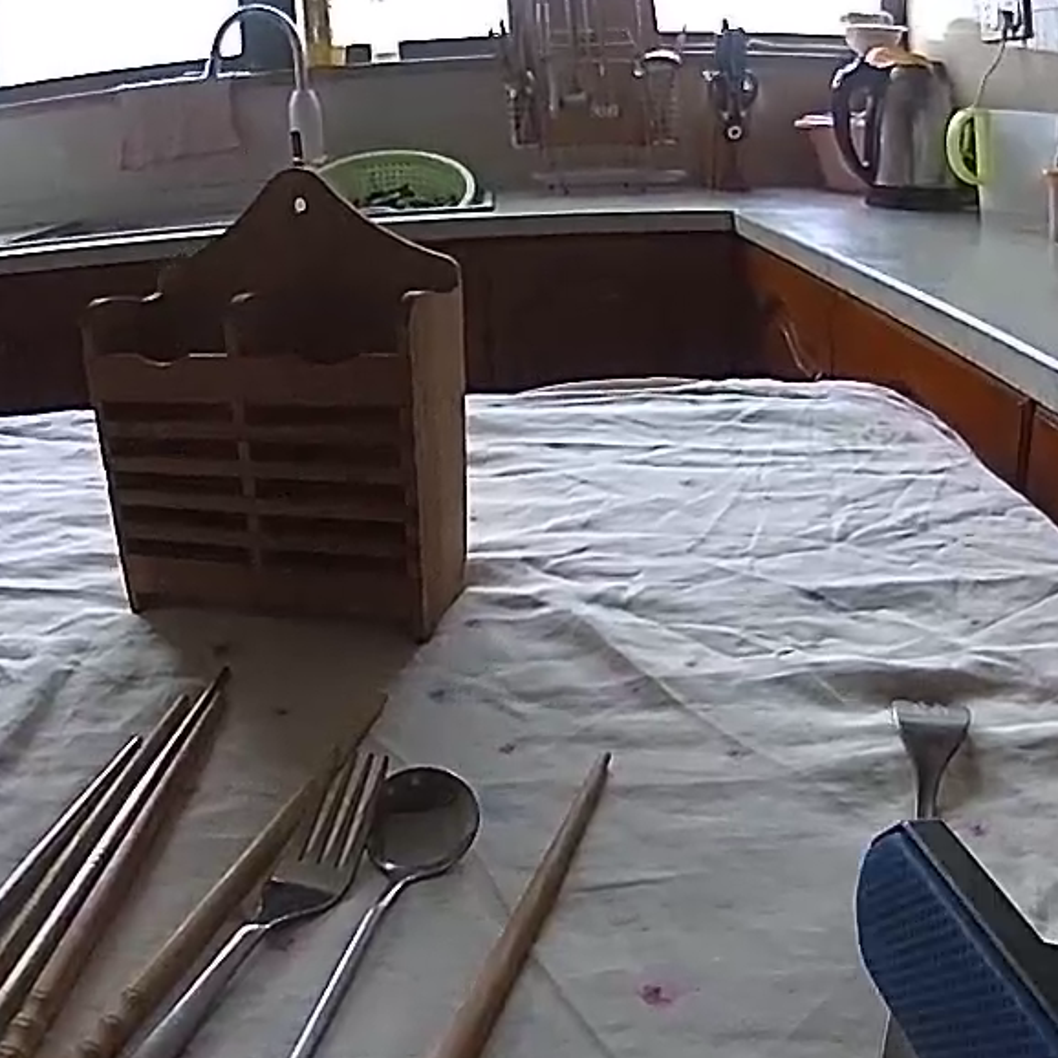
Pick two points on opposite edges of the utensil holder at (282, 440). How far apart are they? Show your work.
Actual span ≈ 19.3 cm
Opposite edges: (271, 178), (280, 618)
Span in pixels = √((280 − 271)² + (618 − 178)²) = 440 px
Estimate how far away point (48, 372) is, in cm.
168.8
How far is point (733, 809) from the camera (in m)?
0.324
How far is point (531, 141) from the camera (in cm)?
187.9
